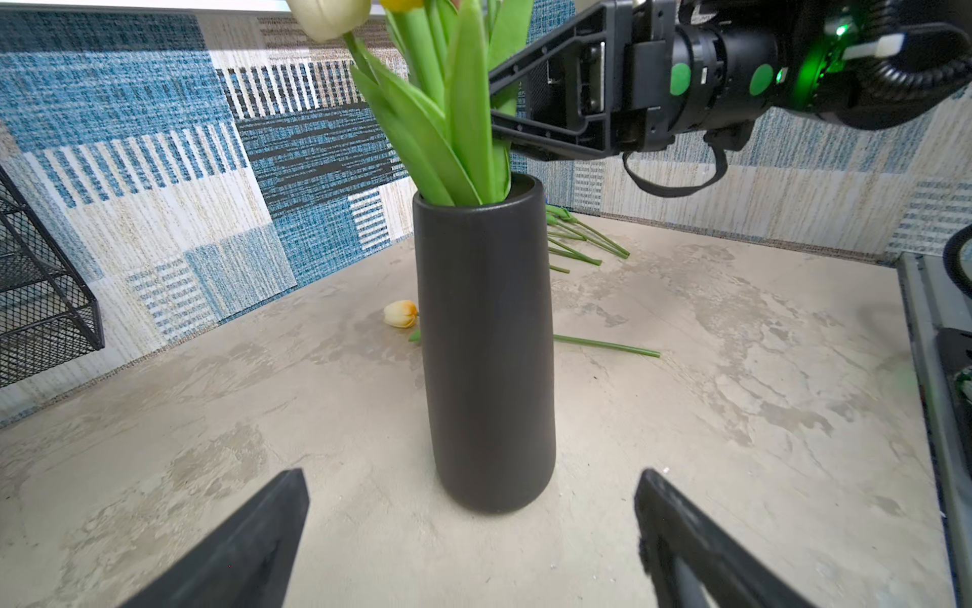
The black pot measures 7.8 cm across.
